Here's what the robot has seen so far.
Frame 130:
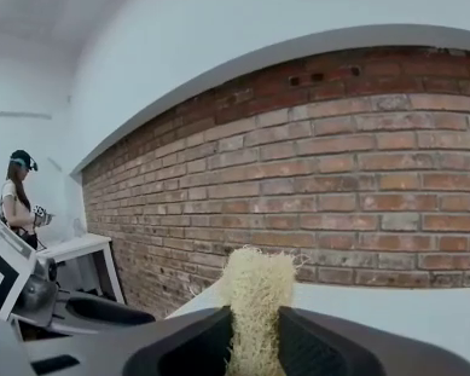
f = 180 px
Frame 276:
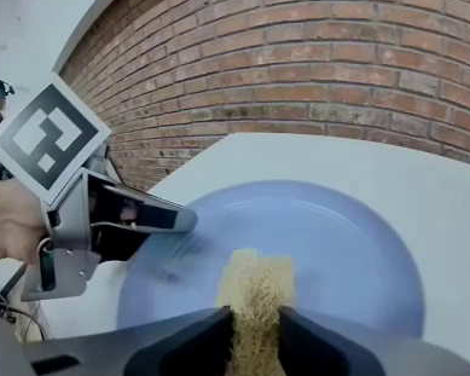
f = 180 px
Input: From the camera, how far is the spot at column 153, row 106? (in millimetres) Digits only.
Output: 890
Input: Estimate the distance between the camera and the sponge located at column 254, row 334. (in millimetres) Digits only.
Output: 86
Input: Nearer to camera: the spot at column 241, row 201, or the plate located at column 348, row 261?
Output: plate located at column 348, row 261
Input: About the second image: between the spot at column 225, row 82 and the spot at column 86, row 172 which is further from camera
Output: spot at column 225, row 82
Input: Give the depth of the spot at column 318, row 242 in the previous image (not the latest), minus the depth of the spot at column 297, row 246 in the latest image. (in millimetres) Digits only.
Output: 349
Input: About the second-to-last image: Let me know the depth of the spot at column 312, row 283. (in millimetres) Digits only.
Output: 528
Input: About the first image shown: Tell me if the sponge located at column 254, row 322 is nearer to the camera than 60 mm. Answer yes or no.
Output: no
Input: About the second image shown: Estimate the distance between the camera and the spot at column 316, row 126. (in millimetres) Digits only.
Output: 557
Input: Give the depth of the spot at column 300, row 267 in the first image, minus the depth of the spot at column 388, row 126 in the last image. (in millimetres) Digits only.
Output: 123
